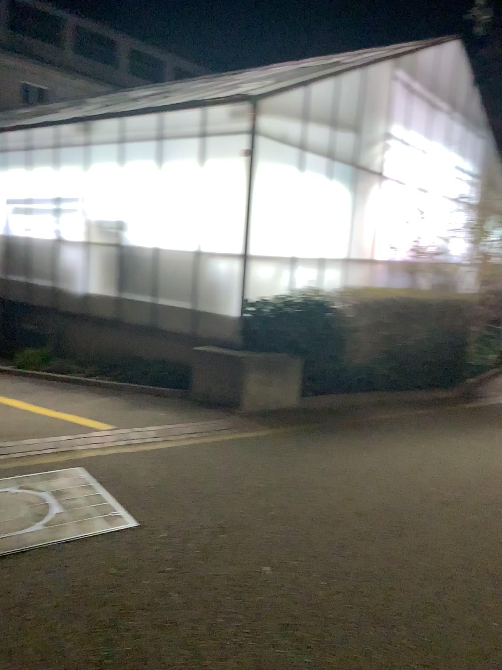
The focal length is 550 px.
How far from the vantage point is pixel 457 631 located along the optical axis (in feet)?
8.99

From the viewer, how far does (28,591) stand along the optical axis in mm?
2762

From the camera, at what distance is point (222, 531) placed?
11.7 ft

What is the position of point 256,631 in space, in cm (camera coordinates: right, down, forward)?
(3, 142, 261)

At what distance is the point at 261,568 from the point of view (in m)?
3.16

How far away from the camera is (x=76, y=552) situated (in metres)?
3.15

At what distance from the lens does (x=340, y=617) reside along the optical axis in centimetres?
277

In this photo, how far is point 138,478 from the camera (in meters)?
4.23

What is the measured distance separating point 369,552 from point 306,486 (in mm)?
1017

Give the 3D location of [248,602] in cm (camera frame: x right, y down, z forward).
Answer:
(-1, 140, 283)

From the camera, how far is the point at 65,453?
4.45 meters

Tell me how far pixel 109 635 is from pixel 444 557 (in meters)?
2.08

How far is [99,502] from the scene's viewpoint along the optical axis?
12.3 ft

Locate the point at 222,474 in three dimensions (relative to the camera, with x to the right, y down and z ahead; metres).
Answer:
(-0.23, 1.19, 4.53)
